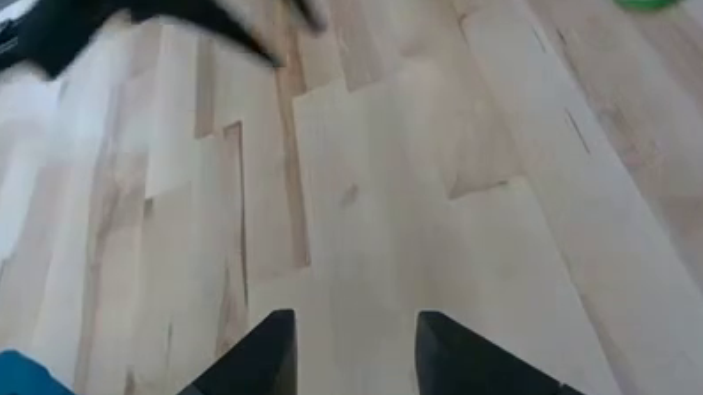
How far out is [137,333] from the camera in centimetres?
35.8

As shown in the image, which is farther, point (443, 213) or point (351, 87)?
point (351, 87)

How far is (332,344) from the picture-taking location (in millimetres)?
304

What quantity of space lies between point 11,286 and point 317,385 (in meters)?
0.292

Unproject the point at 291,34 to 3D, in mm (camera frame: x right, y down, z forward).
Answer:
(-52, -137, 493)

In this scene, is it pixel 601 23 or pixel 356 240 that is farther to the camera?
pixel 601 23

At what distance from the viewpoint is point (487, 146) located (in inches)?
13.65

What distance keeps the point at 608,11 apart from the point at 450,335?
345 mm

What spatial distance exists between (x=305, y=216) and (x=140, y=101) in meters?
0.247

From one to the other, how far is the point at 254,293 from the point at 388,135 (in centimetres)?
13.4

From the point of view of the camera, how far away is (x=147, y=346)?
0.348m

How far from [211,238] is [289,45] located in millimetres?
188

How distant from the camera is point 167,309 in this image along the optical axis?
1.184 feet

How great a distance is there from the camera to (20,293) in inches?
16.74

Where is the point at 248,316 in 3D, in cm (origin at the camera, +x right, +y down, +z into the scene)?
(-6.1, 7.1, 33.5)

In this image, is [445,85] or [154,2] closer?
[154,2]

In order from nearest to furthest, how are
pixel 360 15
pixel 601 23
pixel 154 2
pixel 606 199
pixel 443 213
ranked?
1. pixel 154 2
2. pixel 606 199
3. pixel 443 213
4. pixel 601 23
5. pixel 360 15

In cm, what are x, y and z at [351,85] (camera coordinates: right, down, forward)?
(-0.1, -8.0, 42.3)

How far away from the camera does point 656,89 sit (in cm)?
32.8

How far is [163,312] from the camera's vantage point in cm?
36.0

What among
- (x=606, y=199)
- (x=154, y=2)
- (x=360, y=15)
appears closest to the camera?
(x=154, y=2)

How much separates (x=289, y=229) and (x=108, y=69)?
33.7 cm

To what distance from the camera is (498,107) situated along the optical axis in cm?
36.2
